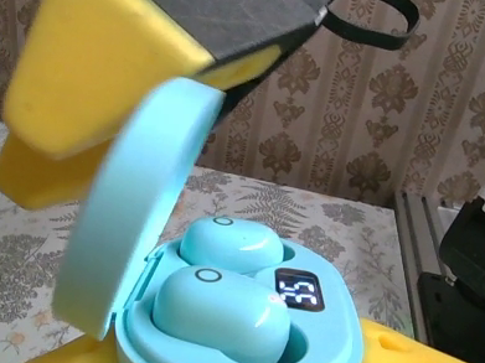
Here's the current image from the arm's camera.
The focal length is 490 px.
<question>To land on the lid, should the seated earbud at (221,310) move up or down on screen?</question>
<answer>Up</answer>
<question>Determine whether the lid is down or up from the small display in the image.</question>
<answer>Up</answer>
<question>Direction check: does moving the seated earbud to the small display mean going left or right in the image?</question>
<answer>Right</answer>
<question>relative to the small display, is the lid left or right in the picture?</question>
<answer>Left</answer>
<question>In this gripper camera view, is the seated earbud too wide to fit between fingers that open to 30 mm? Write 1 for yes and 0 for no.</question>
<answer>0</answer>
